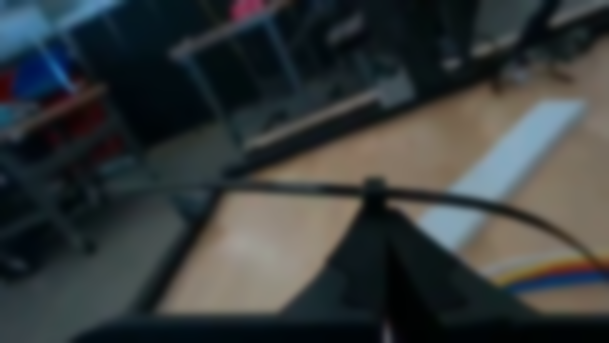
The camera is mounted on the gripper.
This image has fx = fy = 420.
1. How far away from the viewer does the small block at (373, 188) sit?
about 0.11 m
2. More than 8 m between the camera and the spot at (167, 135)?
no
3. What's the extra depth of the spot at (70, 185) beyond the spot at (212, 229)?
about 2.97 m
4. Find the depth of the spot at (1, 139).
about 2.89 m
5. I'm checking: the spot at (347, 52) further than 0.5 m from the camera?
no
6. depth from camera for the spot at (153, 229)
about 2.83 m
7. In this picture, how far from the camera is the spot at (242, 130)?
about 3.65 m
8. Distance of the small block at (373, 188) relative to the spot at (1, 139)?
about 3.41 m
